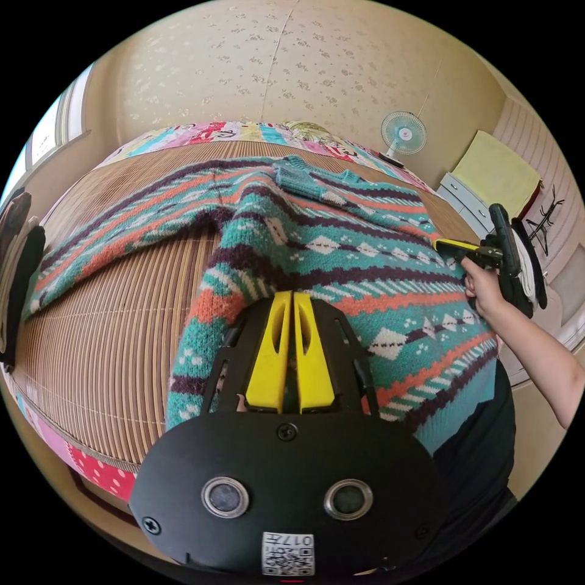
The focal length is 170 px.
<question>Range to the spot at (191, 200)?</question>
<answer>0.213 metres</answer>
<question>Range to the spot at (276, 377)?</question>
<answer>0.071 metres</answer>
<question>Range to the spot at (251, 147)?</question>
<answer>0.493 metres</answer>
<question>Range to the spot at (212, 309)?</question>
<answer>0.113 metres</answer>
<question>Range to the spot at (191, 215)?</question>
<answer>0.185 metres</answer>
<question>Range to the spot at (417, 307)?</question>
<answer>0.201 metres</answer>
